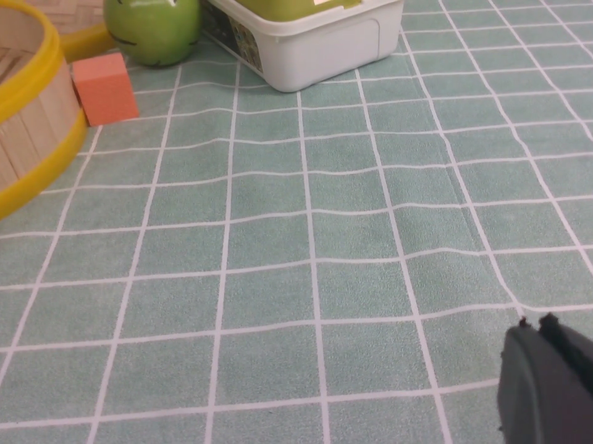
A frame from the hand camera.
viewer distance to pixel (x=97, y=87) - 39.6 cm
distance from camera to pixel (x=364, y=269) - 29.3 cm
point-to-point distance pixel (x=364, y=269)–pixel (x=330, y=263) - 1.9 cm
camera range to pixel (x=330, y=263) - 29.8 cm
